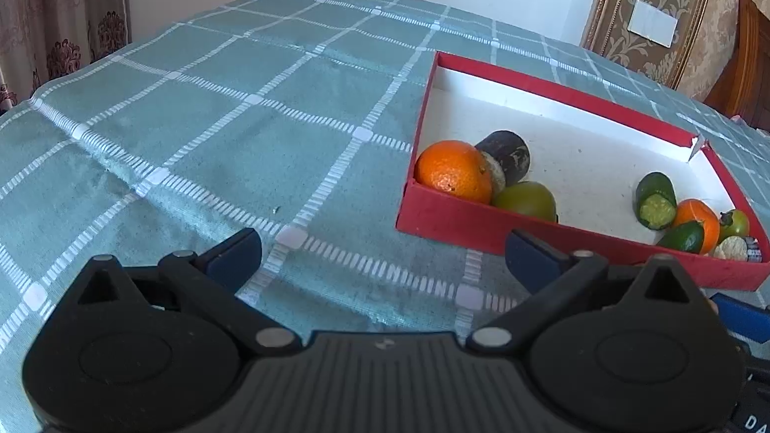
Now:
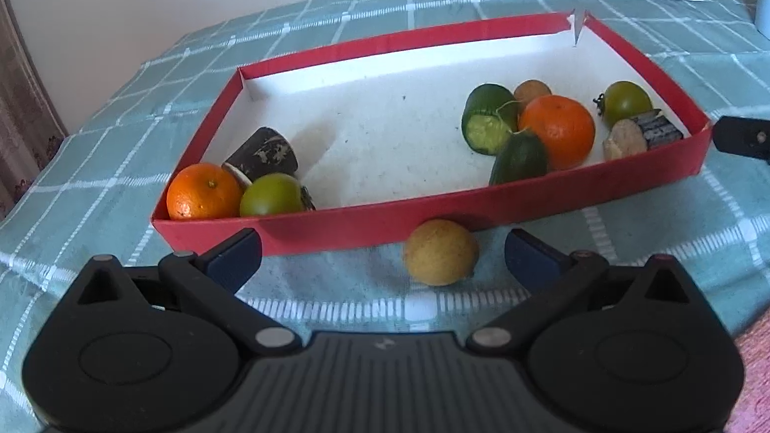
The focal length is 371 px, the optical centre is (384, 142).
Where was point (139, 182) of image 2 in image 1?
[299, 115]
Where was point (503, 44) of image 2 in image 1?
[646, 139]
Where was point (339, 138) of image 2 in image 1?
[537, 165]
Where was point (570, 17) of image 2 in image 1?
[694, 139]
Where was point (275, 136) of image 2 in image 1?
[523, 146]
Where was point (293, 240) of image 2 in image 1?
hidden
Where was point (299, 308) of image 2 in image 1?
hidden
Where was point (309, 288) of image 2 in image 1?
hidden
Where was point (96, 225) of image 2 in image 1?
[239, 142]
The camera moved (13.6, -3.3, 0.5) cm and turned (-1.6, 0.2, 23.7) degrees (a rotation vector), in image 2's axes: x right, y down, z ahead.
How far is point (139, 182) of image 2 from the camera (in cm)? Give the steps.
Same point in image 1: (299, 115)
Lens distortion: too large to triangulate
Estimated depth ≈ 25.5 cm
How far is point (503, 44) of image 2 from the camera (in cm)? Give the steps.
Same point in image 1: (646, 139)
Lens distortion: too large to triangulate
Estimated depth ≈ 30.2 cm
